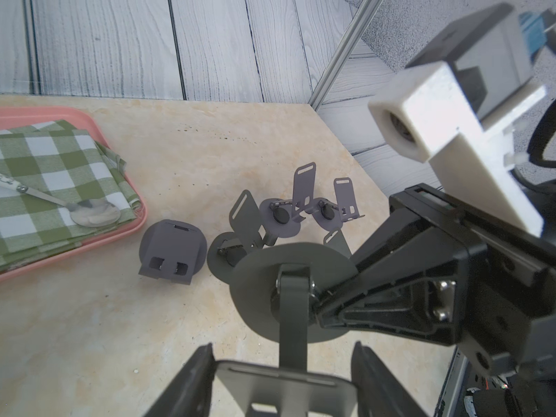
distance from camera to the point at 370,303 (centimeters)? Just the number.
13
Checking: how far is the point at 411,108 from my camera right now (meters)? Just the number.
0.09
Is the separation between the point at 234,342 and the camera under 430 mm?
yes
